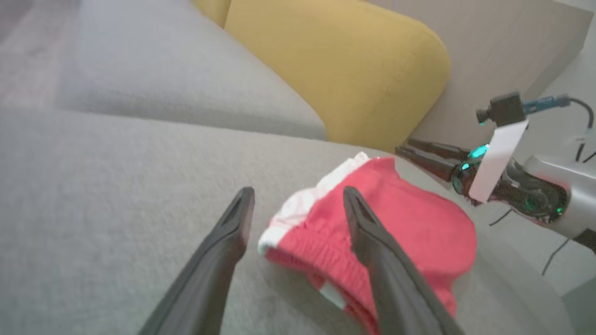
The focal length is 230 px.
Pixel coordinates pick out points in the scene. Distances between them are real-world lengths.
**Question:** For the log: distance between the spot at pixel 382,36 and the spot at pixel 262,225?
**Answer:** 62.7 centimetres

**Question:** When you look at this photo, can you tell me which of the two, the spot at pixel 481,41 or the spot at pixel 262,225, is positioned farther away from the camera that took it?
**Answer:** The spot at pixel 481,41

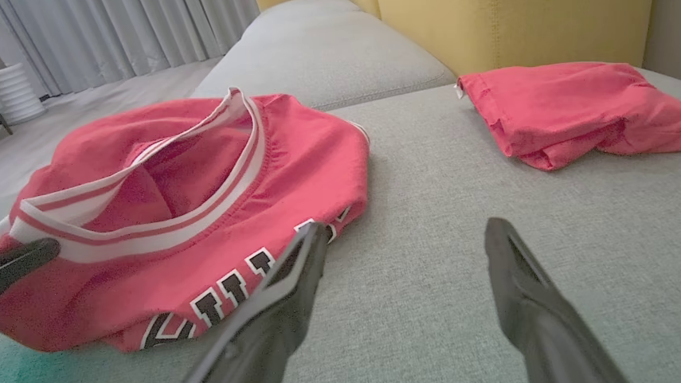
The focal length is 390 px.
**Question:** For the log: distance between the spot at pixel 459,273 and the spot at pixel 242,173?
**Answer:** 16.3 centimetres

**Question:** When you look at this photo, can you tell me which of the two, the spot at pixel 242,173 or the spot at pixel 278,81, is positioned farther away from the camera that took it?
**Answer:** The spot at pixel 278,81

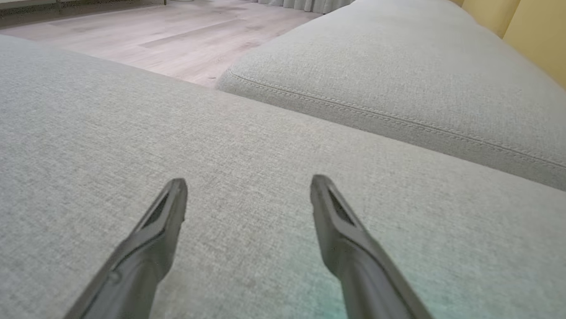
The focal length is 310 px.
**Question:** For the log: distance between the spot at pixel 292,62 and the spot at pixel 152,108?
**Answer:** 29.5 centimetres

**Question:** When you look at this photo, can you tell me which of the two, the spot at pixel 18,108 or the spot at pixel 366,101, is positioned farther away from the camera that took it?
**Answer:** The spot at pixel 366,101

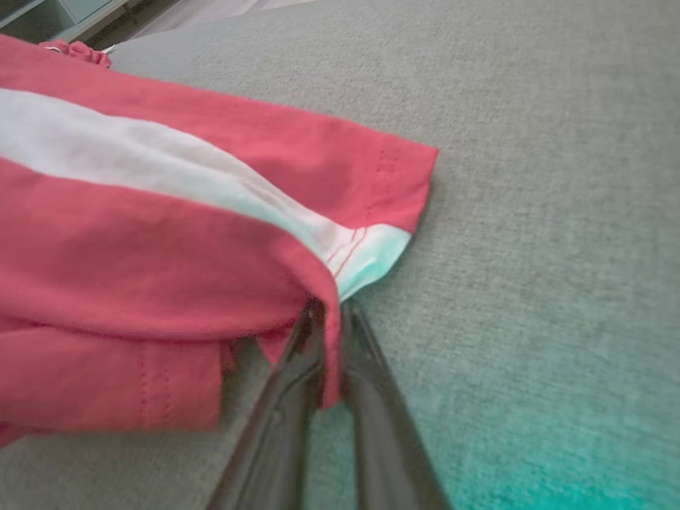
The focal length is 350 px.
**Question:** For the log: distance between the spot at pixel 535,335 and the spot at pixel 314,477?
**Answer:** 6.3 centimetres

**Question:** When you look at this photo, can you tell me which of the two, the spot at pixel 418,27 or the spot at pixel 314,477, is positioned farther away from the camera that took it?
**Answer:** The spot at pixel 418,27

